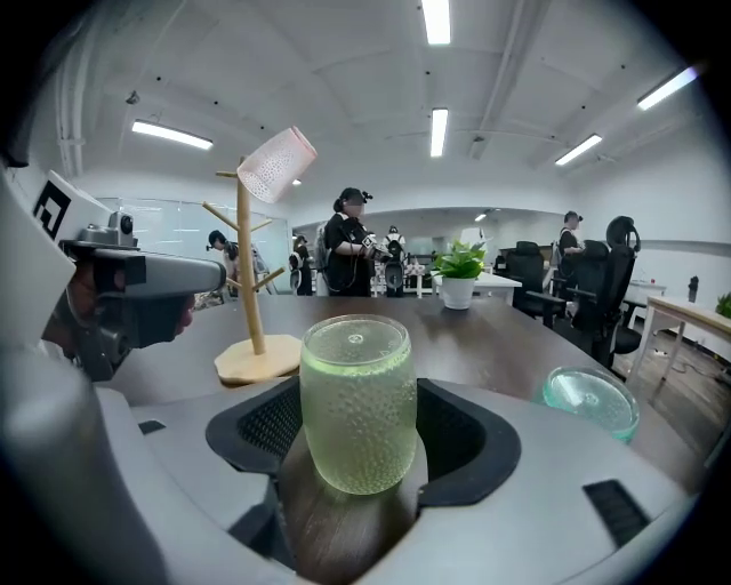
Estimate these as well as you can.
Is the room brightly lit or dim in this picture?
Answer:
The room is brightly lit by long ceiling lights, though the corners of the fisheye view are black.
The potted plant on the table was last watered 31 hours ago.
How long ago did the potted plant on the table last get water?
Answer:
31 hours ago
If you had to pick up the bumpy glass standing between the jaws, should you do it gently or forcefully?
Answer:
Gently
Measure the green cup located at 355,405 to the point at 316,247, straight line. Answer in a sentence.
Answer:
A straight line from the green cup located at 355,405 to the point at 316,247 would be 4.5 ft long.
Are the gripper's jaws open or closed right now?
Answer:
The jaws are open, spread to either side of the green glass.
